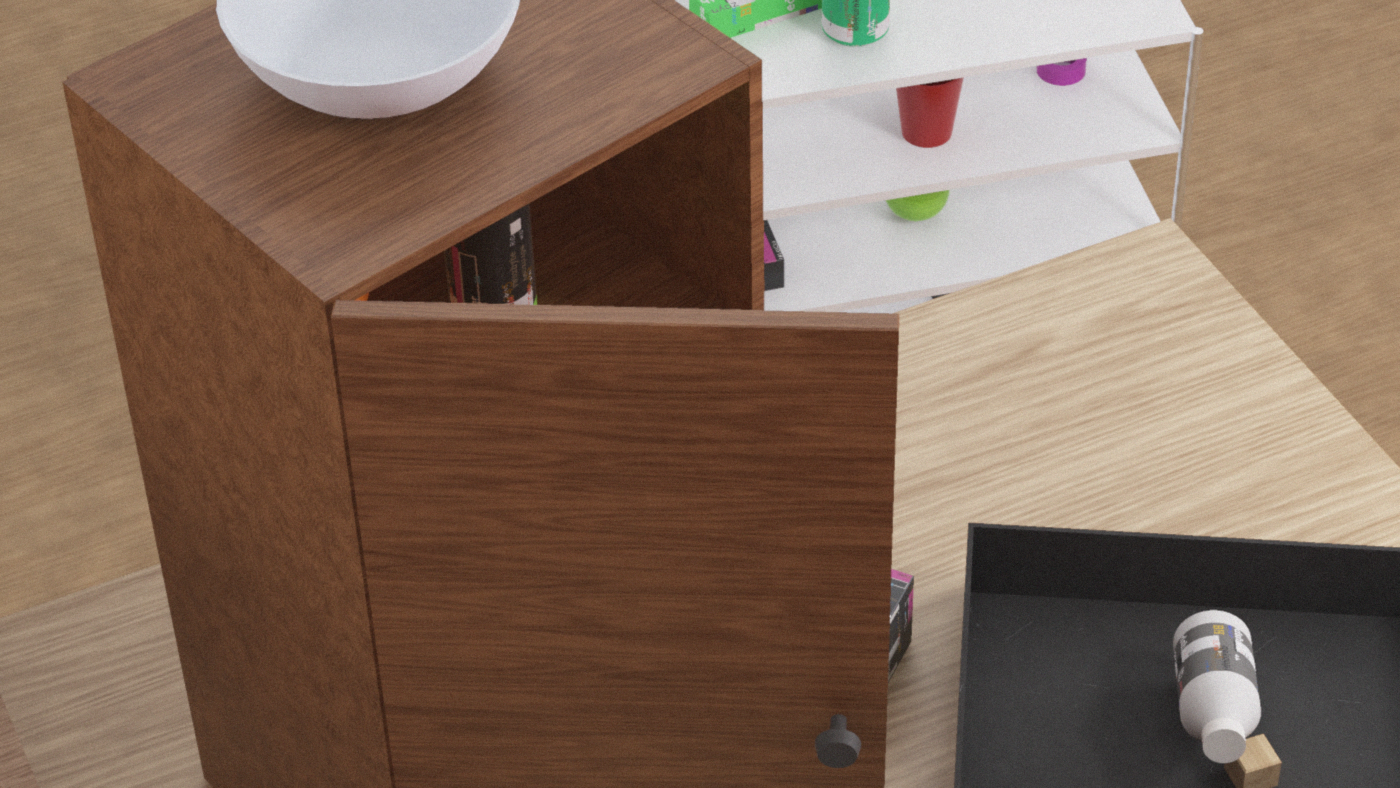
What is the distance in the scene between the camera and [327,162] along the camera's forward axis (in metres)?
1.768

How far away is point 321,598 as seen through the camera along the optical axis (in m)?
1.901

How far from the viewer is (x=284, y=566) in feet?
6.314

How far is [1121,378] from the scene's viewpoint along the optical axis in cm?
255.3

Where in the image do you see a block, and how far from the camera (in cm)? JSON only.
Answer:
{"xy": [1255, 765], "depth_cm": 221.4}

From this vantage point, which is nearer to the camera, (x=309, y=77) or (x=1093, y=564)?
(x=309, y=77)

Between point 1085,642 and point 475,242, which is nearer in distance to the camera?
point 475,242

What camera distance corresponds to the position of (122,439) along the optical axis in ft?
12.146

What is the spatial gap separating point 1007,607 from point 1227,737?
24.4 centimetres

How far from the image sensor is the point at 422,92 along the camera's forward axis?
5.720 ft

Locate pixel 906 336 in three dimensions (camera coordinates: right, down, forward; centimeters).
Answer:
(17.2, -4.8, 259.6)

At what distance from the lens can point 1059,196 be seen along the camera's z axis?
3321 mm

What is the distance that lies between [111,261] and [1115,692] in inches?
32.85

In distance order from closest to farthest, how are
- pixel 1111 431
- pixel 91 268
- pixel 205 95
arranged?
pixel 205 95 < pixel 1111 431 < pixel 91 268

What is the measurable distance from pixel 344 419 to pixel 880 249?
157.8 cm

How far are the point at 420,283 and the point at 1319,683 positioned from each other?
761 mm

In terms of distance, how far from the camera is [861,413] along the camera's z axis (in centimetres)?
170.0

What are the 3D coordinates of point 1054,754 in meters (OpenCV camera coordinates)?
(0.258, 0.262, 2.262)
